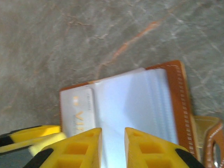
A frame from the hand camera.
Distance from the fingertips to the credit card at column 79, row 108: 3.0 in.
Distance from the fingertips to the card holder at column 178, row 94: 2.1 in.
